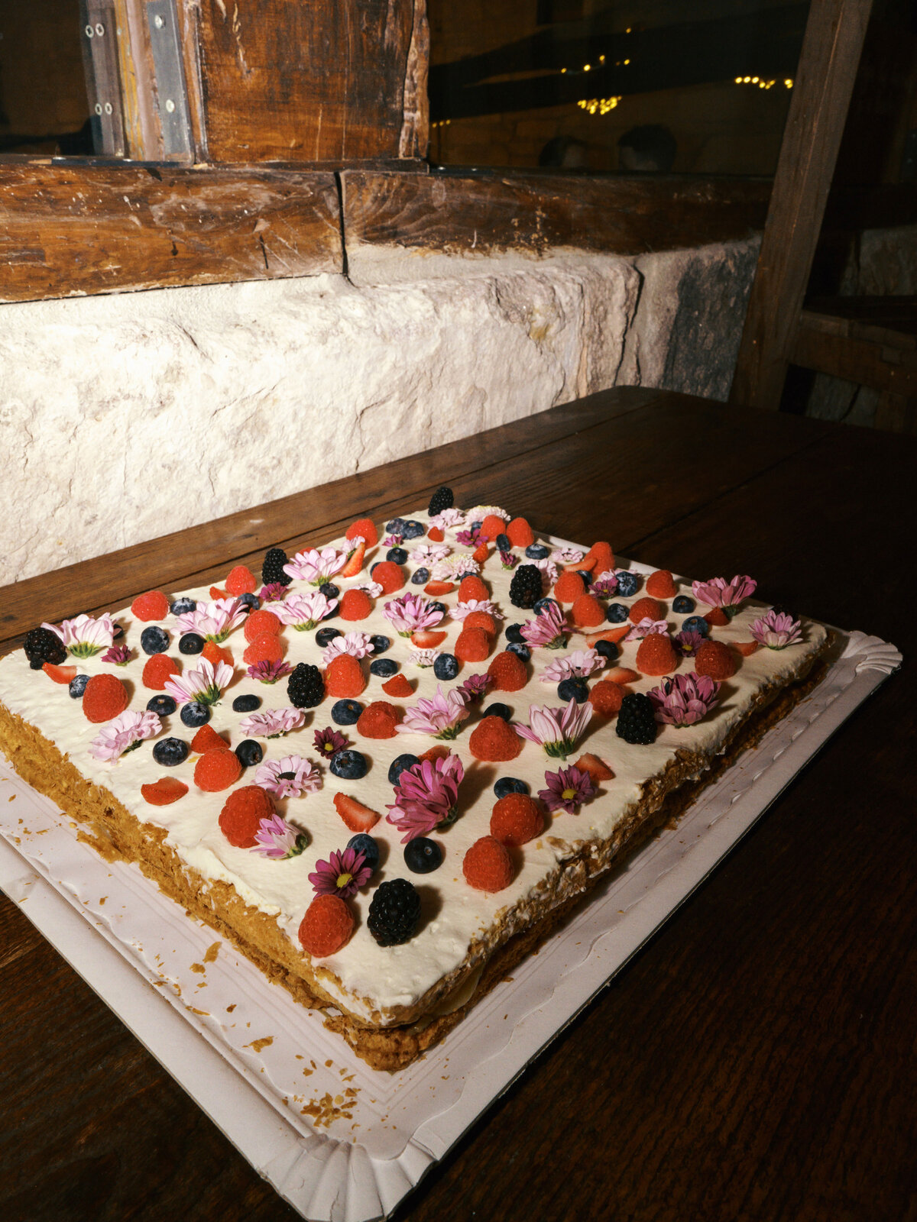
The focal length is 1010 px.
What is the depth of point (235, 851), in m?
0.41
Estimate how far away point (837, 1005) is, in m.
0.38
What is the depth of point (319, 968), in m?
0.37
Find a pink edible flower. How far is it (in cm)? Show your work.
Position in the image: (427, 797)
Edge pixels: (401, 842), (456, 755)
Span in pixels = sqrt((456 - 401)^2 + (842 - 755)^2) = 103 px
True span ≈ 4.2 cm
Distance from the camera = focal length * true span / span in pixels = 1010 * 4.2 / 103 = 41.2 cm
